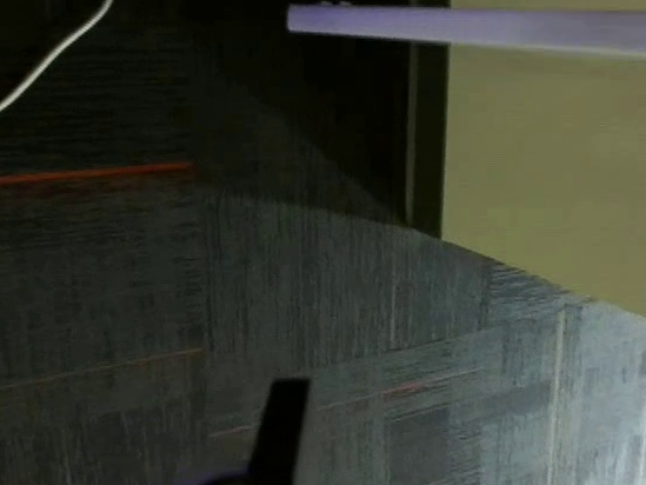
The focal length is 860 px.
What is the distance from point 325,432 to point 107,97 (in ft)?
2.571

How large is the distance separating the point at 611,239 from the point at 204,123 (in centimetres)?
69.4

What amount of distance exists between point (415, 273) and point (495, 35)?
145.4 centimetres

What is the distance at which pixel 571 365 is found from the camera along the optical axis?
6.757 ft

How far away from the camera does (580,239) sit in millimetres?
1297

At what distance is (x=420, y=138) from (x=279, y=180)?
0.912 ft

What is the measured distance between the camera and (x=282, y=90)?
1530 millimetres

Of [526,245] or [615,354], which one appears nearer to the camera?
[526,245]

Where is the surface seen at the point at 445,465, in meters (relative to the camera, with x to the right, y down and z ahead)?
(0.281, 0.512, 1.936)

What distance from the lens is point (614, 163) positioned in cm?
121.1

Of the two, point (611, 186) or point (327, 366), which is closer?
point (611, 186)

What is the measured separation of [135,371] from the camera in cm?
153.4

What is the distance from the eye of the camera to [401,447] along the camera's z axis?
1.860m

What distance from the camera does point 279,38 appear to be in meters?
1.504

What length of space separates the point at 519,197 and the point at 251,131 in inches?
18.69

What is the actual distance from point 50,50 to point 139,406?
24.38 inches

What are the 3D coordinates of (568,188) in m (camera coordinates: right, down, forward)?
(0.374, -0.081, 1.299)

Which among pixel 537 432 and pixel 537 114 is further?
pixel 537 432

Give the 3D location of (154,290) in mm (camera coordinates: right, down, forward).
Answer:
(-289, 84, 1516)

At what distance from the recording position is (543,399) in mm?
2041

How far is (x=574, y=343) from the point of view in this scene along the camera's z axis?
2041mm
